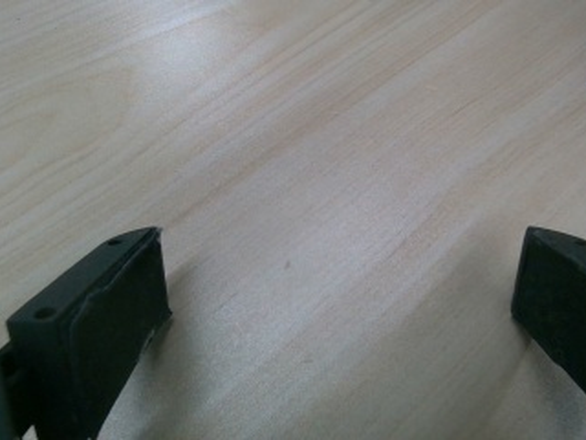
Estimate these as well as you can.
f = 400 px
> Which object lies further away from the lens, pixel (381, 373) or pixel (97, 400)?
pixel (381, 373)
> Where along the depth axis is pixel (96, 131), counting from the camera, in millimeters?
131 millimeters
> Measure the straight-line distance from pixel (97, 400) to pixel (160, 296). In millimeters, please.
26 millimeters
> Is pixel (541, 28) or pixel (215, 393) the nearer one?
pixel (215, 393)
> What distance separates pixel (288, 332) from the camera, in millimeters?
101 millimeters
> From this vantage point, how far off is pixel (160, 296), in millimeters?
86 millimeters
